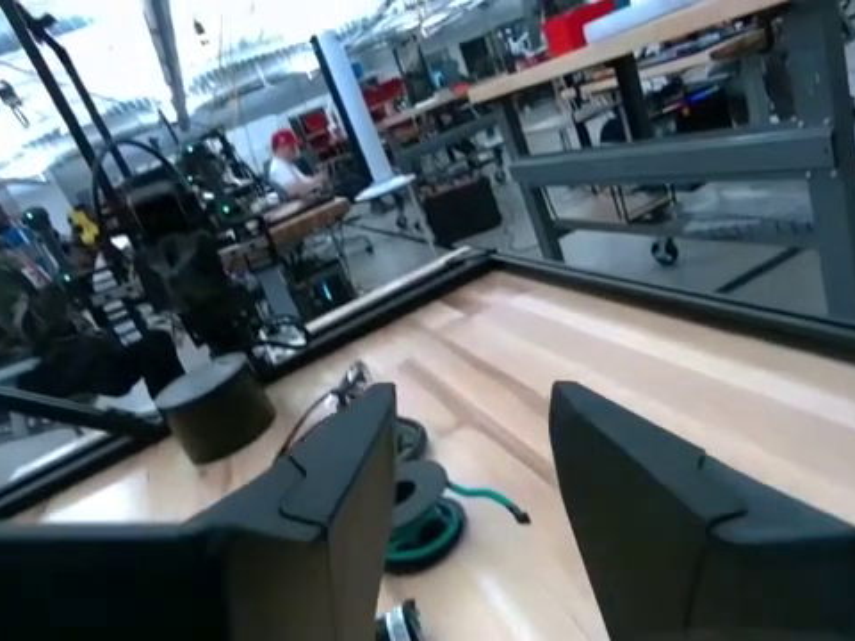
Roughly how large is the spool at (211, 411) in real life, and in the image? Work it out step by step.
True size ≈ 9.9 cm
Endpoints: (173, 434), (259, 385)
Size in the image = √((259 - 173)² + (434 - 385)²) = 99 px
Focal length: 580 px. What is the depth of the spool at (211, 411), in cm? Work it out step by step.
Distance = focal length × true size / size in the image = 580 × 9.9 / 99 = 58.0 cm
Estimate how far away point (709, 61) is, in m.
3.03
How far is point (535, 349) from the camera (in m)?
0.55
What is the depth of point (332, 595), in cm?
5.9
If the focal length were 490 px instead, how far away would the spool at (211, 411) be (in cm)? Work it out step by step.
Distance = focal length × true size / size in the image = 490 × 9.9 / 99 = 49.0 cm
